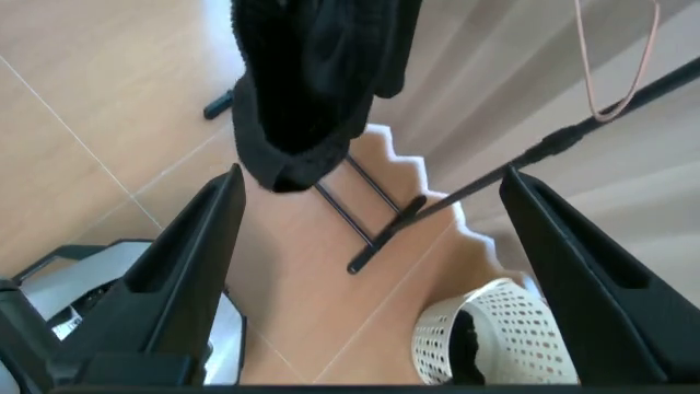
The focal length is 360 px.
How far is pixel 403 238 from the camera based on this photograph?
4.406ft

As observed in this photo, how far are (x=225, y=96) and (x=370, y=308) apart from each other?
91.9 cm

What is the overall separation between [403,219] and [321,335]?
502 mm

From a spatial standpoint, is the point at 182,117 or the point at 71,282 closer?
the point at 71,282

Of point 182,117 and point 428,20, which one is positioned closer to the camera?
point 428,20

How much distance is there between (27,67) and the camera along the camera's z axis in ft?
3.938

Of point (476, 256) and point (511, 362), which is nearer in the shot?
point (511, 362)

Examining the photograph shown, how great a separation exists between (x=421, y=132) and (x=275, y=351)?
2.843 ft

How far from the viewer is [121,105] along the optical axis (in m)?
1.239

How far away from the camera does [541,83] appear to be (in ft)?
2.593

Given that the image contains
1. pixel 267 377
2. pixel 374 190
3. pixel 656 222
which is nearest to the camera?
pixel 656 222

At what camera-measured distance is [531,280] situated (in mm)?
1396

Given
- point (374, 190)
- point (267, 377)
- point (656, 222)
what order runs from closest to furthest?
point (656, 222)
point (267, 377)
point (374, 190)

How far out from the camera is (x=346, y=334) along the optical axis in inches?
47.93

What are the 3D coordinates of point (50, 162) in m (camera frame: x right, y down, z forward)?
(-0.972, -0.115, 1.145)

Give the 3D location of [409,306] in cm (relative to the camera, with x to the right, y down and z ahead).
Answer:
(21.7, 39.3, 128.5)

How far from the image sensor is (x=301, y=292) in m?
1.222

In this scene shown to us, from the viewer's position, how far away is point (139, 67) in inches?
50.63

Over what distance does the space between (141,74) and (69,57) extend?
0.241 meters

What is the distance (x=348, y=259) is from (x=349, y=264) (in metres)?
0.020

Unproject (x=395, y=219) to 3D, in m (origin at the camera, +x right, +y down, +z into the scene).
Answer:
(0.173, 0.081, 1.345)

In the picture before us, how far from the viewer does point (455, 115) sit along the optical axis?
107.7 centimetres

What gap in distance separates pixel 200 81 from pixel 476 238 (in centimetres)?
121.3
